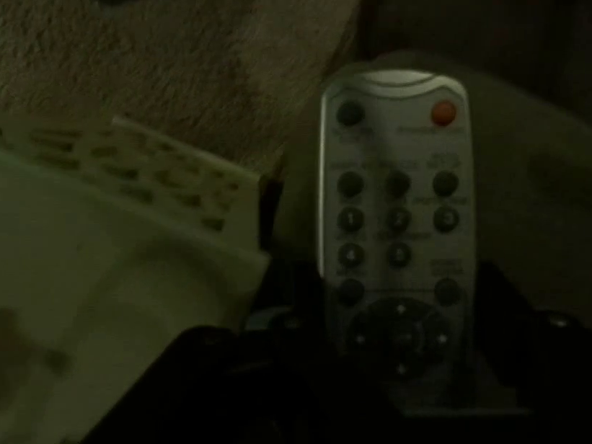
Looking through the camera, the spot at (130, 118) is about 980 millimetres away.
The grey remote control at pixel (396, 187) and the spot at (332, 226) sit about 23 millimetres from each other.
The distance from the camera to the grey remote control at pixel (396, 187) is 157 millimetres.
Of the spot at (451, 98) and the spot at (125, 94), the one farther from the camera is the spot at (125, 94).
Comparing the spot at (19, 335) with the spot at (332, 226), the nearer to the camera is the spot at (332, 226).
From where the picture was taken, the spot at (270, 33) is about 969 millimetres away.
